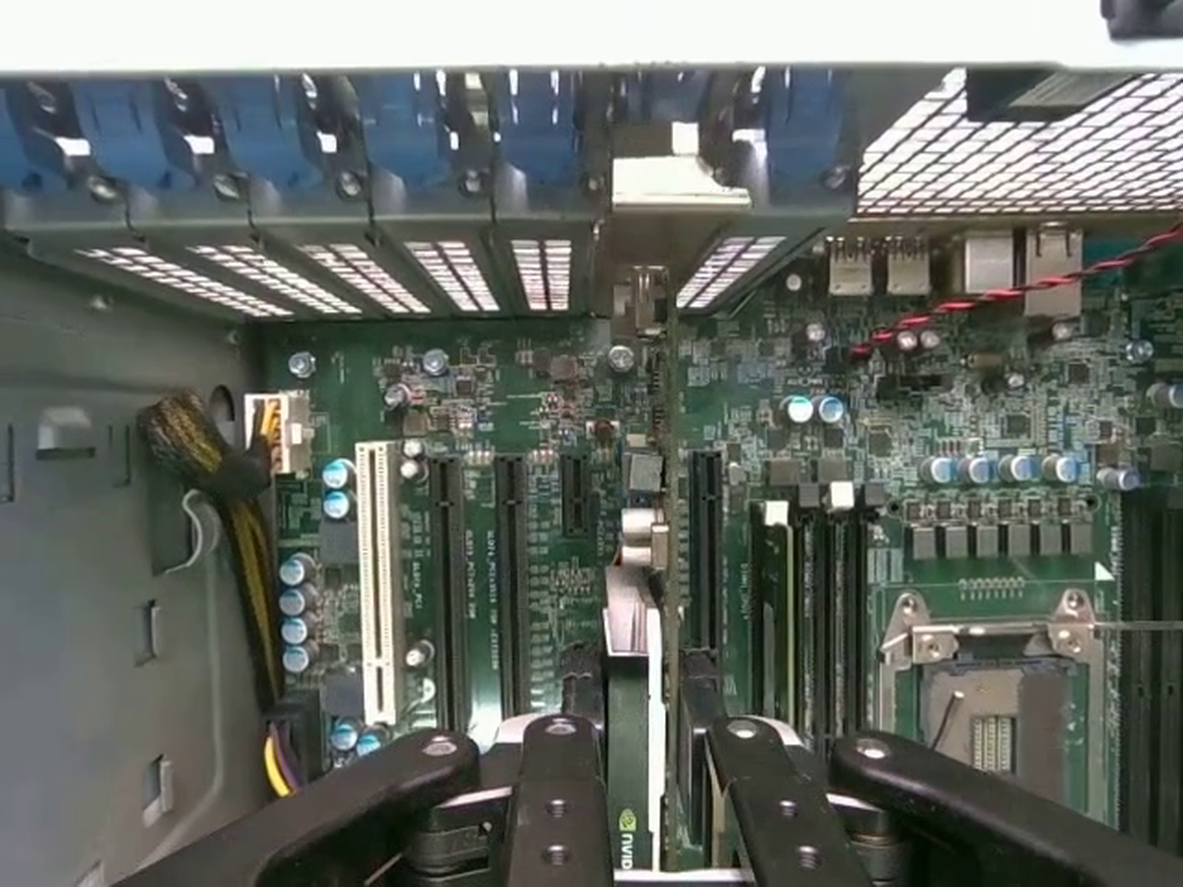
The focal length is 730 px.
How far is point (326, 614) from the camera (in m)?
0.229
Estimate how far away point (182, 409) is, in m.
0.164
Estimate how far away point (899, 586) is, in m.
0.236
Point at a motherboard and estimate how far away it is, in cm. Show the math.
Position in the image: (897, 516)
Edges: (277, 497), (1127, 536)
Span in pixels = √((1127 - 277)² + (536 - 497)²) = 851 px
True span ≈ 27.7 cm
Depth = focal length · true span / span in pixels = 730 · 27.7 / 851 = 23.8 cm
